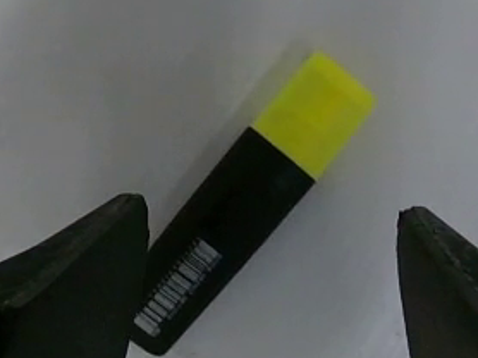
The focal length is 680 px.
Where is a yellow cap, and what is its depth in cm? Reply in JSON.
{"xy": [320, 109], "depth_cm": 20.9}
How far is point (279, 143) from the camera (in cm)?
20.6
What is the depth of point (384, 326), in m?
0.23
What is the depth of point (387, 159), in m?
0.23
